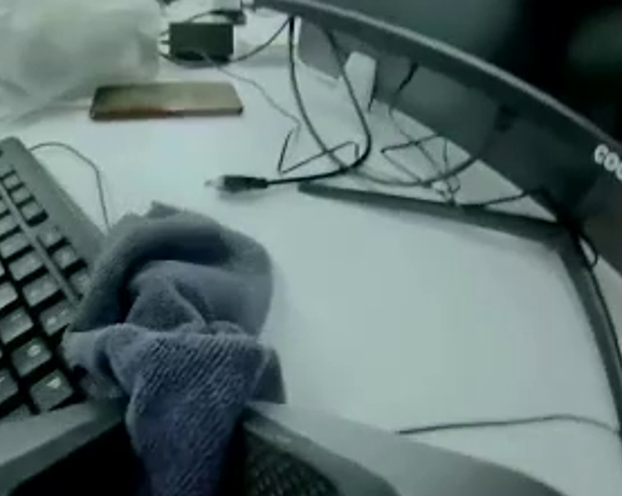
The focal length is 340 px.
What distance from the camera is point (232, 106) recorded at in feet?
0.945

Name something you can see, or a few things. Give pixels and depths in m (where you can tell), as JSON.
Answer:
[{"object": "cloth", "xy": [187, 313]}, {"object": "bag", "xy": [28, 21], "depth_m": 0.194}]

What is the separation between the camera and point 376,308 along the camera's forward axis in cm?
21.1

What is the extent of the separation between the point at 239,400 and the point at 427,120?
1.124 feet

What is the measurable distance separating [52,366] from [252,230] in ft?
0.474

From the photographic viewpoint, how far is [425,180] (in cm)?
28.9

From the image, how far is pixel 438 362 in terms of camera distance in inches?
7.85

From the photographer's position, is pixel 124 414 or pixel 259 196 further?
pixel 259 196

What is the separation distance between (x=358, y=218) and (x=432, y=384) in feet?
0.383

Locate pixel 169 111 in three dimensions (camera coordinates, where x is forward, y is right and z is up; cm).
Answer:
(26.9, -11.9, 12.4)

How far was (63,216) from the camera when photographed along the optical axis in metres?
0.162

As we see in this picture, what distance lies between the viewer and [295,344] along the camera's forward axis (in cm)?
18.6

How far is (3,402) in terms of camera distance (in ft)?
0.322

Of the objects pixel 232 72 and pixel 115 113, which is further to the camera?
pixel 232 72

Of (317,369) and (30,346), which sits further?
(317,369)

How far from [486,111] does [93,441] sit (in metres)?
0.376

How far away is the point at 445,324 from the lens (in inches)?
8.48

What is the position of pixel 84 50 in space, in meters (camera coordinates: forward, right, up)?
(0.249, -0.208, 0.199)
